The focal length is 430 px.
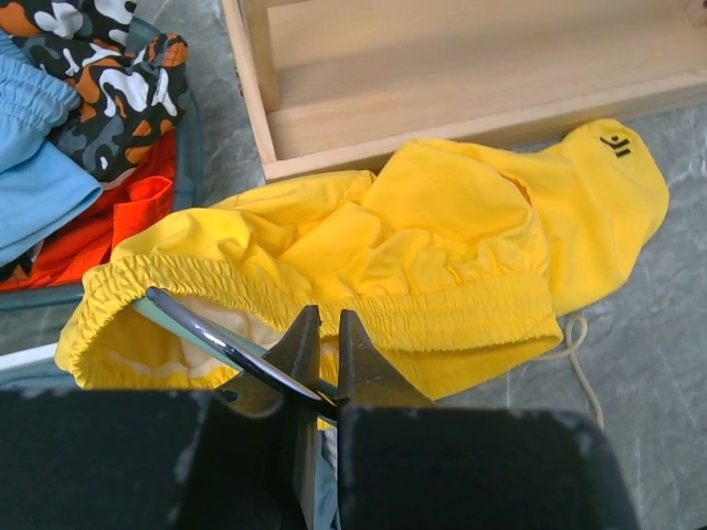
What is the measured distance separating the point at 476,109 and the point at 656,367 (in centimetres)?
31.6

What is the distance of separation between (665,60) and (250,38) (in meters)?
0.48

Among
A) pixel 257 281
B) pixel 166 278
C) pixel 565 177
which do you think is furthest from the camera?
pixel 565 177

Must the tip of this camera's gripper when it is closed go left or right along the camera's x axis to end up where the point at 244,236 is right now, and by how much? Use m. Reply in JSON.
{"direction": "left", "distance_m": 0.063}

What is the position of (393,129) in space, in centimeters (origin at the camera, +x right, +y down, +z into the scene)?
(4.3, -14.4, 44.9)

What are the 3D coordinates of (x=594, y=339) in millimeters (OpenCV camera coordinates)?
(237, 70, 418)

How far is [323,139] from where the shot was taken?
439 millimetres

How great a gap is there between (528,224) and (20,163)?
37.4 cm

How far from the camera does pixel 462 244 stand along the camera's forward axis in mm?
327

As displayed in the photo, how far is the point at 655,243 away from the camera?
0.45 m

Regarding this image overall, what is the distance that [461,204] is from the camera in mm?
331

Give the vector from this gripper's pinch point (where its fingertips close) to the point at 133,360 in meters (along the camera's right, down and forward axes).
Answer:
(-0.119, 0.035, 0.095)

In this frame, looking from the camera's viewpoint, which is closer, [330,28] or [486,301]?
[486,301]

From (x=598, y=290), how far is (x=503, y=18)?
32.9 cm

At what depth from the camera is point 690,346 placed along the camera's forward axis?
16.72 inches

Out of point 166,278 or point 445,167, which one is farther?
point 445,167

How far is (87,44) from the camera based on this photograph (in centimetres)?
35.1

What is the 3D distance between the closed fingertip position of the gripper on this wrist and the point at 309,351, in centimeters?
4.4

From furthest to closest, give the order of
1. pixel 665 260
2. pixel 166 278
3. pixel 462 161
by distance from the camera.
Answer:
pixel 665 260
pixel 462 161
pixel 166 278

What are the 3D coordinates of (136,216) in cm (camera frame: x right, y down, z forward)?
(-16.5, -3.9, 32.9)

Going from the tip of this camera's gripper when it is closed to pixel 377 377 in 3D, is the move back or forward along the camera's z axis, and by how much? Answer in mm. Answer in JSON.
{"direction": "back", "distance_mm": 63}

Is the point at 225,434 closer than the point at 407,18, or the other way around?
the point at 225,434

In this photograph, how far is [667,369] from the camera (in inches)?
16.43

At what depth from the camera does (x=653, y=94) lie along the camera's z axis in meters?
0.43

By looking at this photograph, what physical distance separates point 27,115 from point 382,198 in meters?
0.27

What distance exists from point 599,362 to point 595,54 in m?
0.35

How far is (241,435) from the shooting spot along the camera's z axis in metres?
0.04
